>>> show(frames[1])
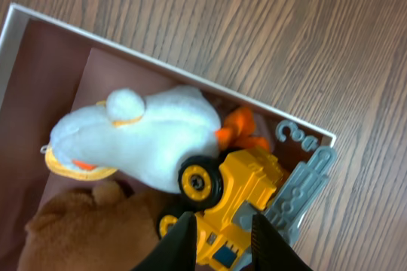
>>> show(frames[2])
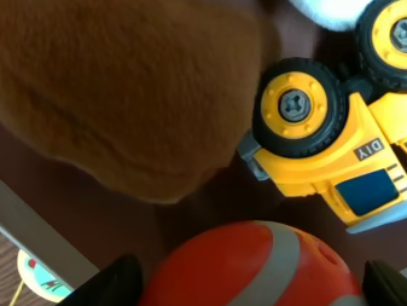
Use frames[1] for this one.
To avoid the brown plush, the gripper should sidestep right.
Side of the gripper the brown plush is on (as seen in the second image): left
